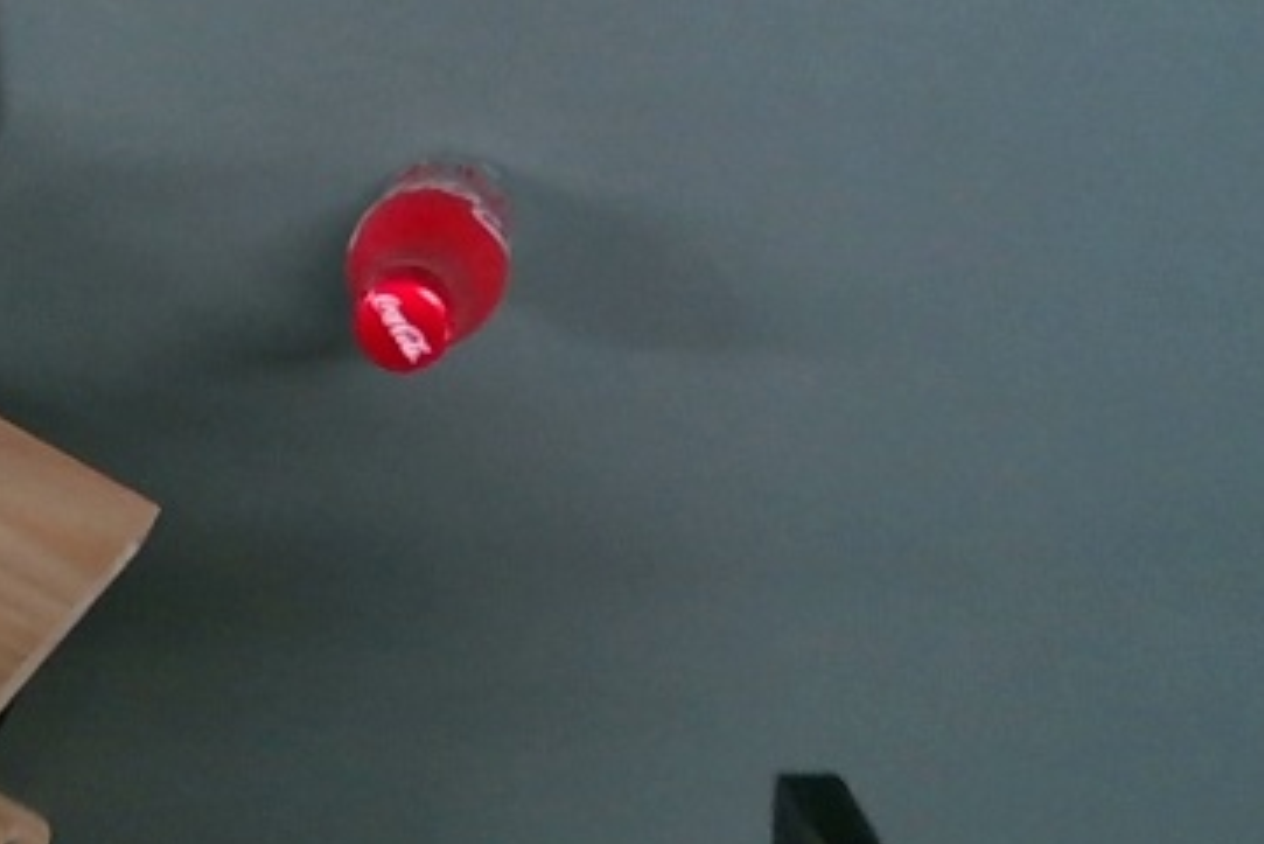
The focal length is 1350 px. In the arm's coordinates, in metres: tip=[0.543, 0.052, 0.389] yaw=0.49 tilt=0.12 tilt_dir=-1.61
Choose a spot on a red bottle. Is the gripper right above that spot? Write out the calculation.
Red bottle: pixel (425, 267)
Spot straight below the gripper: (464, 328)
Offset right in the picture: about -0.011 m
Offset up in the picture: about 0.017 m
Picture right, in the arm's axes = (cos(yaw), sin(yaw)) = (cos(0.49), sin(0.49)) = (0.882, 0.471)
Picture up, in the arm's axes = (-sin(yaw), cos(yaw)) = (-0.471, 0.882)
Move = offset right * picture right + offset up * picture up = -0.011 * (0.882, 0.471) + 0.017 * (-0.471, 0.882) = (-0.018, 0.010) m
Target = tip + move = (0.543, 0.052) + (-0.018, 0.010) = (0.525, 0.062) m
Length of the move = sqrt((-0.018)^2 + 0.010^2) = 0.021 m
Lined up (within 0.02 m)? 0.021 >= 0.02, so no
